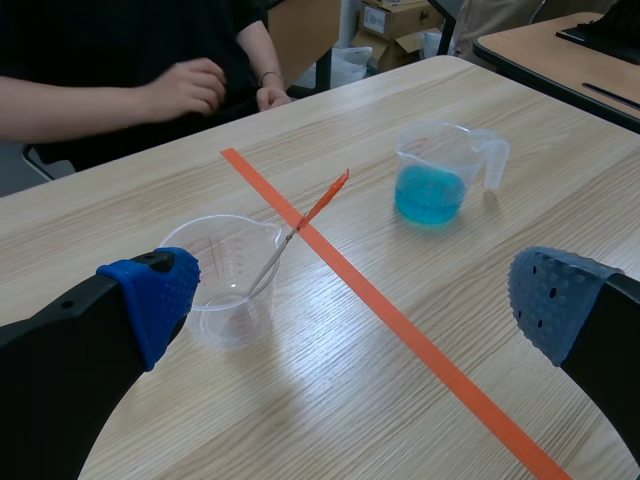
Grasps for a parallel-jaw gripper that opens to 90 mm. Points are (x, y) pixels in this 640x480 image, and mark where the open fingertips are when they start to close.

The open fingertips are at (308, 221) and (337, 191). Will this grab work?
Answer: No

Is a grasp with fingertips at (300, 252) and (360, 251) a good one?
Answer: No

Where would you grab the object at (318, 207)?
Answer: [[309, 204], [333, 214]]

